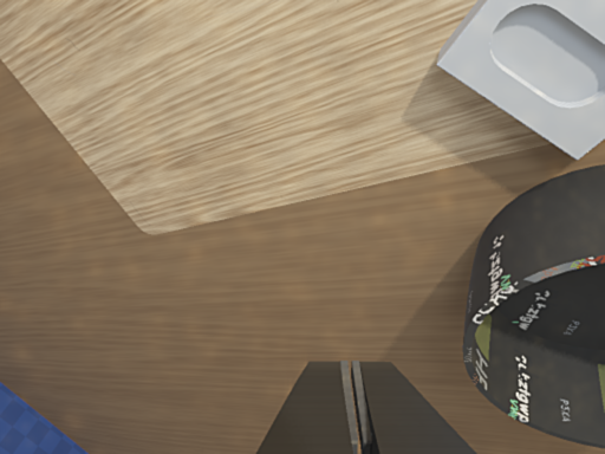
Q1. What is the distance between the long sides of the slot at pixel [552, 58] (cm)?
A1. 2.7

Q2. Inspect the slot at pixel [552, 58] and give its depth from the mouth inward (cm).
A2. 0.5

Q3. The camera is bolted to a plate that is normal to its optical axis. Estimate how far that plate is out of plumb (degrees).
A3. 45

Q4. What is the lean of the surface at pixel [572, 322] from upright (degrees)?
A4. 90

